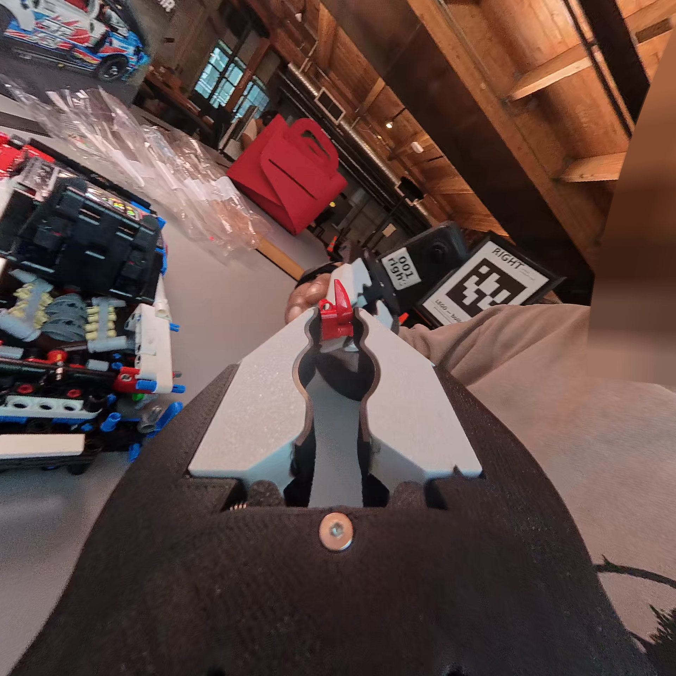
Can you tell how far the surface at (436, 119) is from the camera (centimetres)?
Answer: The depth is 377 cm.
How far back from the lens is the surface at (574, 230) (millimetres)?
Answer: I'd say 3980 mm.
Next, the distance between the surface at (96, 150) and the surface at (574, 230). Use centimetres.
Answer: approx 527 cm
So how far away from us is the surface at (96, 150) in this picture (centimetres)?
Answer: It's 40 cm away.
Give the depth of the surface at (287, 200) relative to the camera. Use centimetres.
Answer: The surface at (287, 200) sits about 94 cm away.
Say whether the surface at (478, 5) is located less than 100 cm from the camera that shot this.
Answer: no
